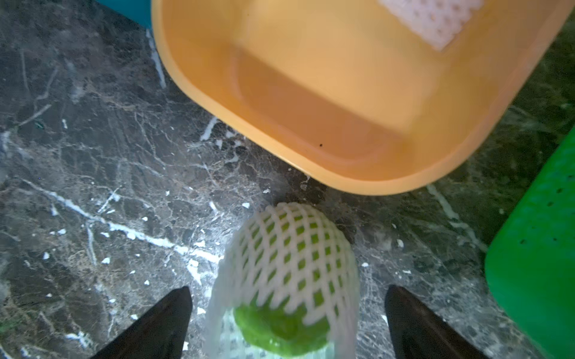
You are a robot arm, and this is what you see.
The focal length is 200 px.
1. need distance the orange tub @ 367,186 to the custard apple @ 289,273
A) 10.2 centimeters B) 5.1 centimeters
B
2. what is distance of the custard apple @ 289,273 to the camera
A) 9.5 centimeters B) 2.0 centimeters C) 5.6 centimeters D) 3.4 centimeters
A
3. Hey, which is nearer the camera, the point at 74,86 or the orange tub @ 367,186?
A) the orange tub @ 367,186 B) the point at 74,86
A
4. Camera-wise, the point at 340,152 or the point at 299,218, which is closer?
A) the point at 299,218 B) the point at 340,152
A
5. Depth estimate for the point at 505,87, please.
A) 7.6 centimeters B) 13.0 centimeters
A
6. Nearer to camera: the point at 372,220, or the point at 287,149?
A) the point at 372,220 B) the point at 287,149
B
